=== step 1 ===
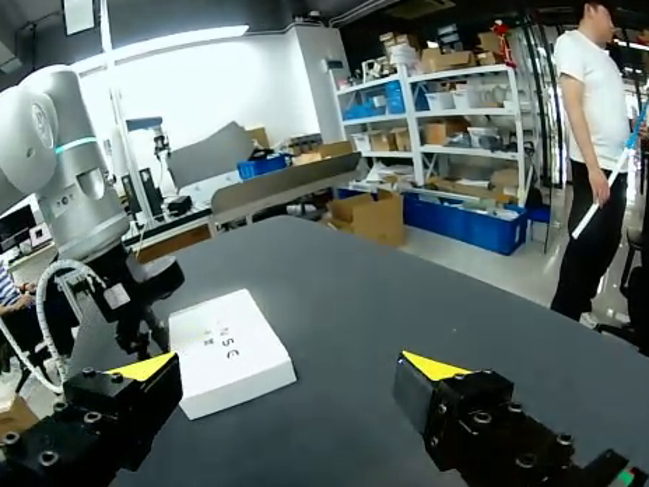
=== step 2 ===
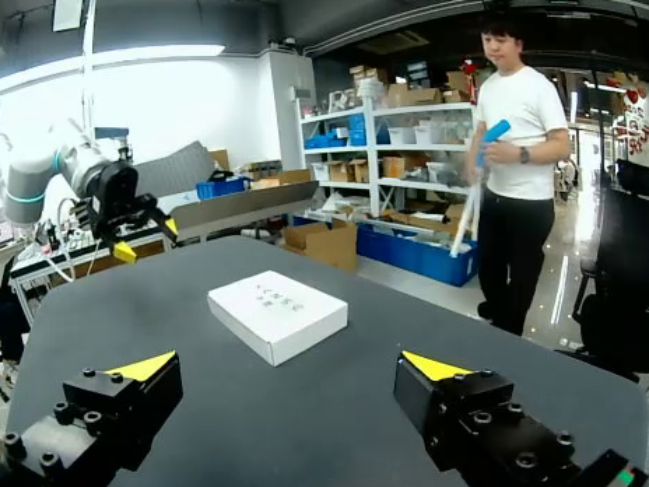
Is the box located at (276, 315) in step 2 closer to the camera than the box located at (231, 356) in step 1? nope
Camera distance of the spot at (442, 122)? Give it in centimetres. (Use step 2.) 249
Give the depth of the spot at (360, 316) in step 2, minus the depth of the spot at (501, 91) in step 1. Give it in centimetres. -160
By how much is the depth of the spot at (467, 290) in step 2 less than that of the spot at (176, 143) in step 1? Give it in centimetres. 95
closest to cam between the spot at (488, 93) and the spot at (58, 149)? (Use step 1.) spot at (58, 149)
